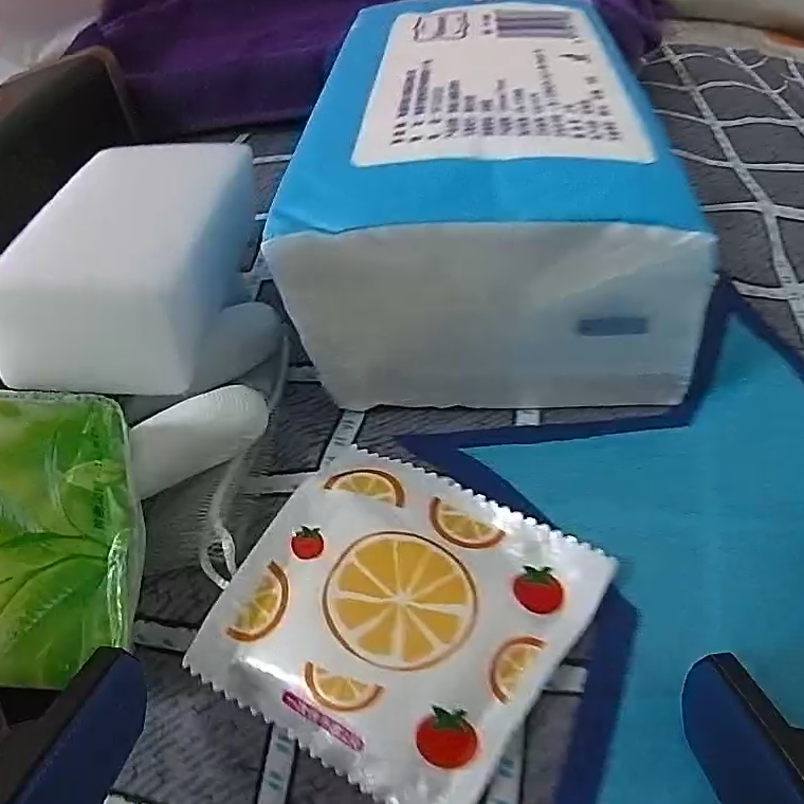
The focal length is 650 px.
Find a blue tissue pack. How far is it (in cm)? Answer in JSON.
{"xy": [486, 217], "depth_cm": 11.2}
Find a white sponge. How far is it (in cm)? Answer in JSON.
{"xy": [115, 280], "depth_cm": 11.9}
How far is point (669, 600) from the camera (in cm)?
11.9
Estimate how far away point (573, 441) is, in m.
0.143
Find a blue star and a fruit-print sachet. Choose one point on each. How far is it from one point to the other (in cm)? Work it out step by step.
Blue star: at (771, 545), depth ≈ 12.1 cm
Fruit-print sachet: at (401, 608), depth ≈ 12.3 cm
Gap in the image plane ≈ 7.8 cm
Depth gap = 12.3 − 12.1 = 0.2 cm
Straight-line distance = √(gap in the image plane² + depth gap²) = √(7.8² + 0.2²) = 7.8 cm
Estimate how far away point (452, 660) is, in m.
0.117
